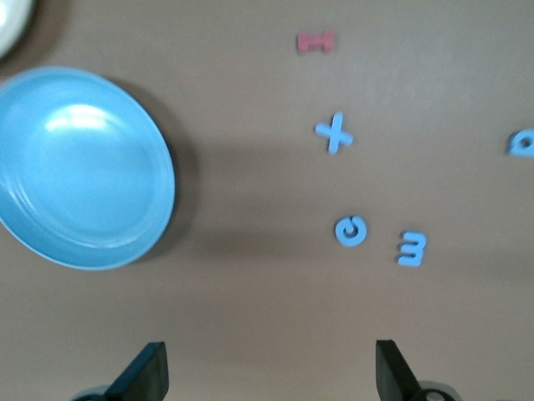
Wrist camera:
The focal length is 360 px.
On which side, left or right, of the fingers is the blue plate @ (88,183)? Left
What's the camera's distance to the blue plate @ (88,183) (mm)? 366mm
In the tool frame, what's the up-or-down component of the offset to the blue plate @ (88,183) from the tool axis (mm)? Up by 71mm
